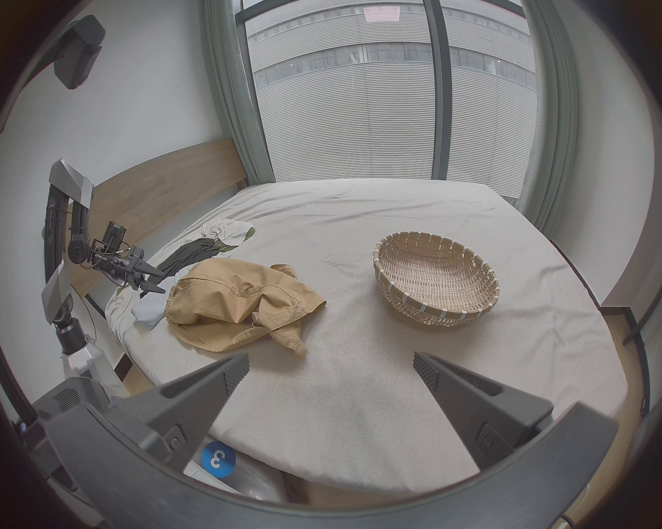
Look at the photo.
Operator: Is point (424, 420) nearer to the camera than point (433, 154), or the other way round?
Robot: Between point (424, 420) and point (433, 154), the nearer to the camera turns out to be point (424, 420).
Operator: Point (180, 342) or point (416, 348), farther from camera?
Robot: Between point (180, 342) and point (416, 348), the object deeper in the scene is point (180, 342).
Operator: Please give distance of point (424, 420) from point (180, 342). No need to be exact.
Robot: The distance from point (424, 420) to point (180, 342) is 54 cm.
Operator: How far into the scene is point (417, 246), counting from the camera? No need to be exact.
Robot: By my estimate, point (417, 246) is 45 cm from the camera.
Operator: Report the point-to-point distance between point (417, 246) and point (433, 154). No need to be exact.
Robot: The segment joining point (417, 246) and point (433, 154) has a length of 114 cm.
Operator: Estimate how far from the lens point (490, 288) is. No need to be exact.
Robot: In this image, the depth of point (490, 288) is roughly 29 cm.
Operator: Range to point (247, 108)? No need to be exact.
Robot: By my estimate, point (247, 108) is 101 cm from the camera.
